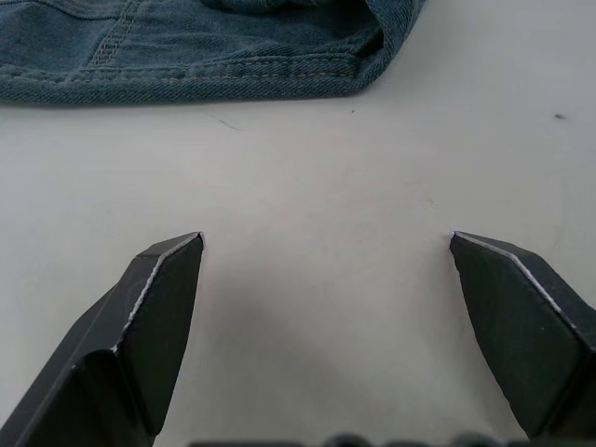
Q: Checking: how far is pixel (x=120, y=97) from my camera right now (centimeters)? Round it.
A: 17 cm.
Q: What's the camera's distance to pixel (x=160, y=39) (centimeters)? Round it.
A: 18 cm.
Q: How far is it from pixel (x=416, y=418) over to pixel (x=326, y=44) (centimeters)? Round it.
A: 14 cm.
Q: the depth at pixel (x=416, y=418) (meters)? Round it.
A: 0.09 m.
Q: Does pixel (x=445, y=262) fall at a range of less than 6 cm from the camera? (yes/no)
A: No.
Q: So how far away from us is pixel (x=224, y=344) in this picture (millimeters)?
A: 98 mm.
